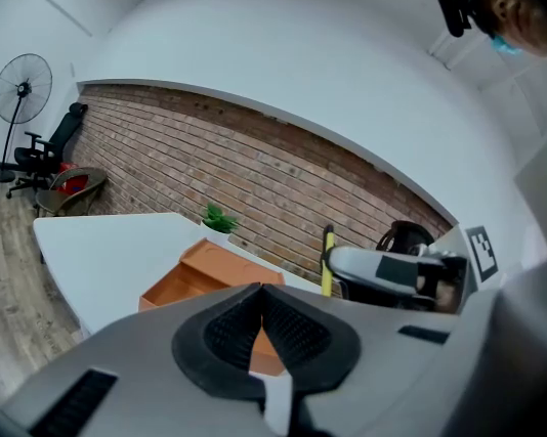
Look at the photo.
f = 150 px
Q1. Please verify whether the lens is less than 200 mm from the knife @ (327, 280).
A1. yes

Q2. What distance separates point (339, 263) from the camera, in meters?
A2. Roughly 0.128 m from the viewpoint.

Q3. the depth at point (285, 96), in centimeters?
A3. Approximately 64.8 cm.

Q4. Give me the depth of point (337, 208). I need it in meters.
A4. Its depth is about 0.820 m.

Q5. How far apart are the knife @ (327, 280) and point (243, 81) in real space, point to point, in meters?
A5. Close to 0.962 m.

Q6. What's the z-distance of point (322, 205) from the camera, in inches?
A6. It's roughly 32.3 in from the lens.

